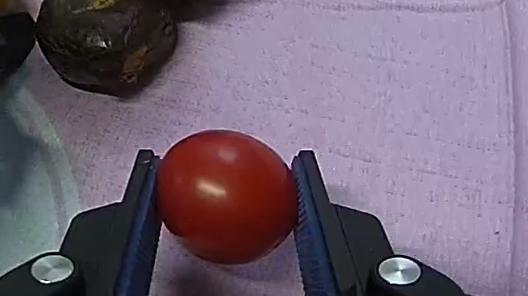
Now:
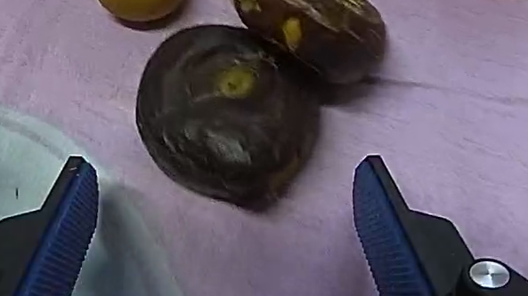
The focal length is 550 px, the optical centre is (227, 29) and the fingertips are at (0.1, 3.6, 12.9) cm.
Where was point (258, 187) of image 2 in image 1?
[116, 67]
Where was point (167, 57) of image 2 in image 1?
out of view
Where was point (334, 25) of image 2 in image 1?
out of view
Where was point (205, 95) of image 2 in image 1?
[81, 9]
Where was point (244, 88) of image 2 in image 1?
[110, 2]
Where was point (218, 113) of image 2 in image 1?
[88, 19]
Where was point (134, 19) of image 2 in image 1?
out of view
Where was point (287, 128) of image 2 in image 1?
[137, 25]
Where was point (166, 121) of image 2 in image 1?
[52, 29]
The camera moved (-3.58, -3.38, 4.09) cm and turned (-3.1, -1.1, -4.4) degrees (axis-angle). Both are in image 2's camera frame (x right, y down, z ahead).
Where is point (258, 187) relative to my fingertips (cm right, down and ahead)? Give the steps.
In image 1: (116, 67)
Lens distortion: small
With the camera's turn undone = (116, 67) rotated by (3.1, 1.1, 4.4) degrees = (126, 29)
Parallax in y = 29 - 187 = -158 px
Pixels from centre = 29 - 29 = 0 px
Depth = (focal length * move down - pixels from centre * move ahead) / parallax = (550 * (-3.38) - 0 * 4.09) / (-158) = (-1859 - 0) / (-158) = -1859 / (-158) = 11.8 cm
Right of the camera = (x - centre x) * depth / focal length = (258 - 227) * 11.8 / 550 = 0.7 cm
Down from the camera = (y - centre y) * depth / focal length = (187 - 29) * 11.8 / 550 = 3.4 cm
From the fingertips = (right, down, depth) - fingertips = (0.7, 3.4, 11.8) - (0.1, 3.6, 12.9) = (0.6, -0.2, -1.1) cm
Is that point where the fingertips would close? yes
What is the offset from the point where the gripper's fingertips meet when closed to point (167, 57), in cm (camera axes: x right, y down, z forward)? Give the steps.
In image 1: out of view, so can't triangulate
Depth ≈ 13.4 cm
Right of the camera = (x - centre x) * depth / focal length = (167 - 227) * 13.4 / 550 = -1.5 cm
Down from the camera = (y - centre y) * depth / focal length = (57 - 29) * 13.4 / 550 = 0.7 cm
From the fingertips = (right, down, depth) - fingertips = (-1.5, 0.7, 13.4) - (0.1, 3.6, 12.9) = (-1.6, -2.9, 0.5) cm
Is that point where the fingertips would close? no
